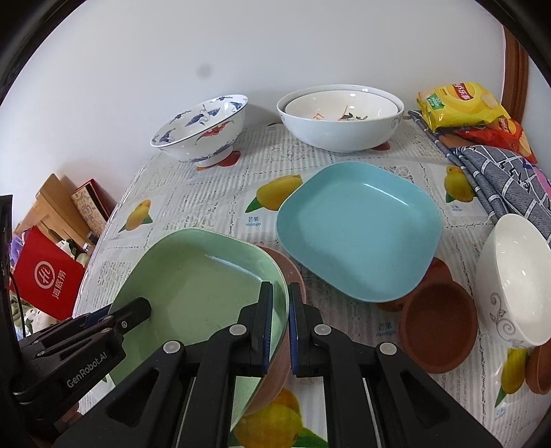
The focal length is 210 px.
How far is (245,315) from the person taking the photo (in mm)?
93

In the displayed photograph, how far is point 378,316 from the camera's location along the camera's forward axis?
14.9 cm

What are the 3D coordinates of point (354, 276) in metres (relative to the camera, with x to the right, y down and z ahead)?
(0.064, 0.035, 0.172)

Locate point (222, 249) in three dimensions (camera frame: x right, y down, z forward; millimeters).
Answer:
(-47, 12, 169)

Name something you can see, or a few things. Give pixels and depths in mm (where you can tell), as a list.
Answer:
- pink plate [293, 276]
- green plate [193, 293]: 166 mm

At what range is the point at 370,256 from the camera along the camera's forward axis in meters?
0.179

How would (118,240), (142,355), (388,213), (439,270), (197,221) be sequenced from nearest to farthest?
(142,355) → (439,270) → (388,213) → (197,221) → (118,240)

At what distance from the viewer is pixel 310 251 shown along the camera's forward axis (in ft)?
0.632

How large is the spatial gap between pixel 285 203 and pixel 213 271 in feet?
0.298

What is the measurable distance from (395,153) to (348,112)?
0.129 meters

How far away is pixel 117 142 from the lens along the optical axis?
0.410m

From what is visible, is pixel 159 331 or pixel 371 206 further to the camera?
pixel 371 206

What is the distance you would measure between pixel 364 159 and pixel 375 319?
20.3 centimetres

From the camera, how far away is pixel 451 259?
15.8 centimetres

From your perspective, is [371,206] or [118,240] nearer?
[371,206]

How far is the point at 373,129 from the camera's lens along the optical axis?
0.707 feet

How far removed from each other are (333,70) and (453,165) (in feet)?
0.901

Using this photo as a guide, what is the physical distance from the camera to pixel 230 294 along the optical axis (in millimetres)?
160
